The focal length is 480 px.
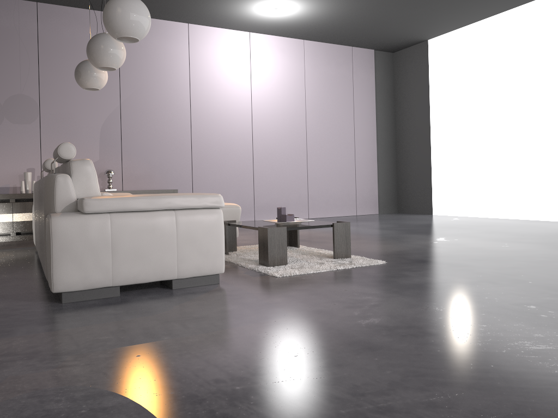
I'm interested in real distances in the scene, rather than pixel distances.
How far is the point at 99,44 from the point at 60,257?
6.71ft

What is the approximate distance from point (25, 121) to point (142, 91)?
5.07 feet

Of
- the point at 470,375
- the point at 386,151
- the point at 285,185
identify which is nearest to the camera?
the point at 470,375

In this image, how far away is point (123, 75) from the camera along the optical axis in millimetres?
6675

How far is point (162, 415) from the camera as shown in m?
1.21

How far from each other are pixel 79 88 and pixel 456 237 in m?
5.03

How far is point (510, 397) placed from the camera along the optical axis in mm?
1260

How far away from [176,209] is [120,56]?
5.93 feet

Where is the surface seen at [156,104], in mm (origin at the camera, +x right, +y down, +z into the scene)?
(-1753, -1156, 6886)

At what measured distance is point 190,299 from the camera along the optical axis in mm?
2460

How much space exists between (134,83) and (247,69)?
5.83 feet

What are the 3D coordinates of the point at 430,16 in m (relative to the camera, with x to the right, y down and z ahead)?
(2.23, -2.48, 7.10)

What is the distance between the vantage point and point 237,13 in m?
6.78

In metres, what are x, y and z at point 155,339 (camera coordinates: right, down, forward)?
(-0.47, 0.58, 1.82)

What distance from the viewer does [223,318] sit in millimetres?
2088

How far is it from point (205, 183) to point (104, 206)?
4.71 metres

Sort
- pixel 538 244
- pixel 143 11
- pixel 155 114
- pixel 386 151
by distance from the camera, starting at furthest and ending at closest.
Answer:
pixel 386 151
pixel 155 114
pixel 538 244
pixel 143 11

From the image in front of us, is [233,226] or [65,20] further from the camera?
[65,20]

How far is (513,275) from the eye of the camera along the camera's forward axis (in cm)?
287

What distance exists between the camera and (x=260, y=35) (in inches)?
303

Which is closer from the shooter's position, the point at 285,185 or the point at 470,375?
the point at 470,375

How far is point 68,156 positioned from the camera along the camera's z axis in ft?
9.18
